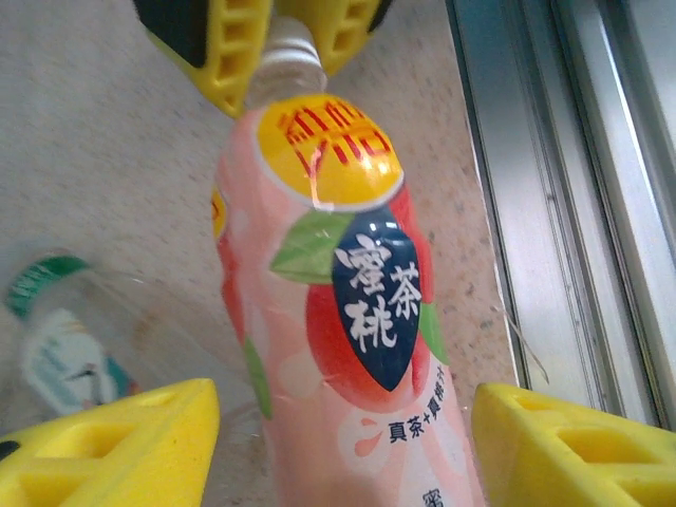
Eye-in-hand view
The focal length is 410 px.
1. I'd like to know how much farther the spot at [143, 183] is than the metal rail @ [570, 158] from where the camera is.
3.3 inches
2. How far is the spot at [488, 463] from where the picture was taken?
3.3 inches
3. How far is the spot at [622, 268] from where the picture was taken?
5.6 inches
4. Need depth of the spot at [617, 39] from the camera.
6.2 inches
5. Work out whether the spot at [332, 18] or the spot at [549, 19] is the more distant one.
the spot at [549, 19]
